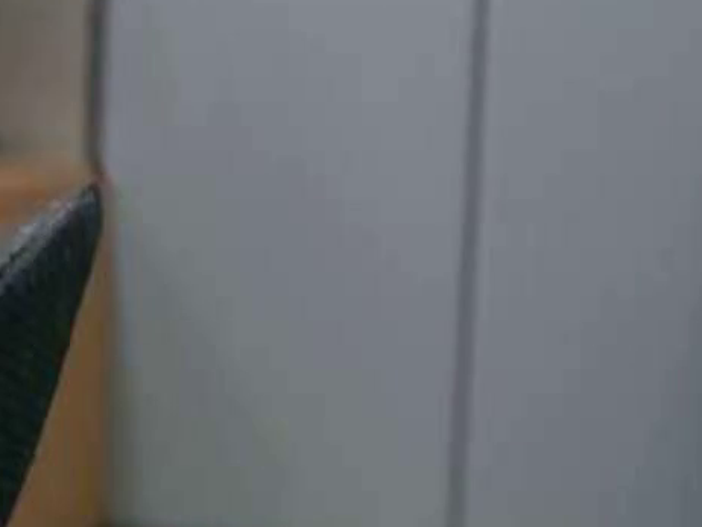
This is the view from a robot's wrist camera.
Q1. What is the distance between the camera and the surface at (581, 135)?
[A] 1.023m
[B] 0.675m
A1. [A]

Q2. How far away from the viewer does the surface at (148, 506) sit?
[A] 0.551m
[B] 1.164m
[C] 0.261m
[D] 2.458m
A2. [B]

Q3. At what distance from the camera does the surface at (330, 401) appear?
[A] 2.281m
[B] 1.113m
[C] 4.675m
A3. [B]

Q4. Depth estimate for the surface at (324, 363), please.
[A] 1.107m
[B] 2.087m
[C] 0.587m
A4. [A]

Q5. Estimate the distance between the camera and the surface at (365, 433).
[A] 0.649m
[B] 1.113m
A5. [B]

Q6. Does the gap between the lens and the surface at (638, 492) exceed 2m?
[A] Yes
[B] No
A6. [B]

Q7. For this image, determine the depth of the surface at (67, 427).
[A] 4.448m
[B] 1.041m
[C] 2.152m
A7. [B]

